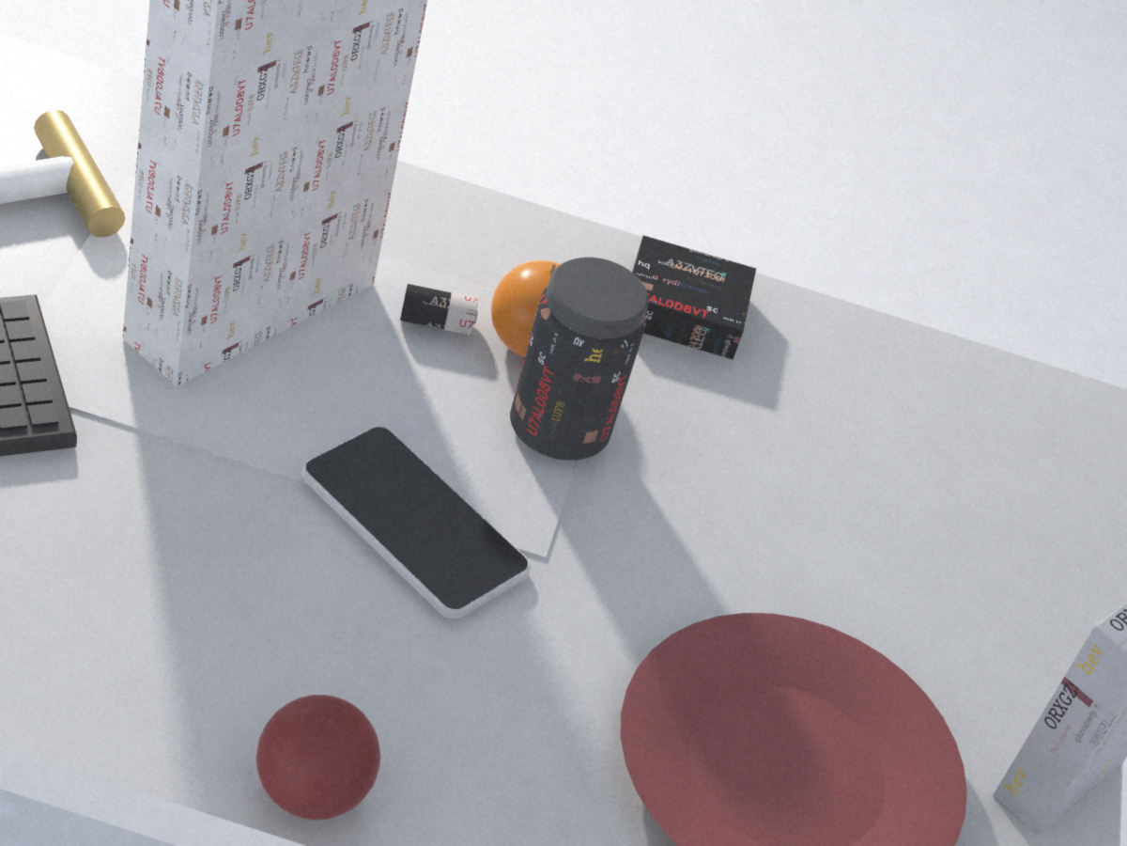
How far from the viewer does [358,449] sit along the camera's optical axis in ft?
4.32

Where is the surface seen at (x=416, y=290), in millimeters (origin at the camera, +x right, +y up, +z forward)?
(-100, 90, 1409)

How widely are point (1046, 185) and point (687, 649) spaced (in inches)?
68.94

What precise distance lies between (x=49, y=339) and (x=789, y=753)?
1.756ft

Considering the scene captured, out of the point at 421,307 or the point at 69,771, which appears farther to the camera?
the point at 421,307

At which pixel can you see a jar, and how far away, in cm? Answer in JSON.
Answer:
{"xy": [579, 358], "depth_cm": 129.0}

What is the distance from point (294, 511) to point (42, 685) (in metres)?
0.20

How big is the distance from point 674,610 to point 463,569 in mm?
136

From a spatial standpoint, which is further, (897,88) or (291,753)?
(897,88)

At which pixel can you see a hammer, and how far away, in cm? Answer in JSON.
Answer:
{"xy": [64, 176], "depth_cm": 142.5}

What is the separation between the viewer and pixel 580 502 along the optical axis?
134.0 cm

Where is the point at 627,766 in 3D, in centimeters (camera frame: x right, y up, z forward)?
(3.6, -19.5, 117.5)

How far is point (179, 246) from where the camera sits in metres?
1.26

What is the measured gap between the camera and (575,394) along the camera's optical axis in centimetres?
131.1

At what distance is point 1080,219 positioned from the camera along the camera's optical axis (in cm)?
279.3

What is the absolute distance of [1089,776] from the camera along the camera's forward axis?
1.22 m

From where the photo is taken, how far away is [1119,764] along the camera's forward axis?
1275mm

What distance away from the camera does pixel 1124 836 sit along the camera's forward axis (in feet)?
6.75

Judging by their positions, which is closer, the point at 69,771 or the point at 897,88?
the point at 69,771
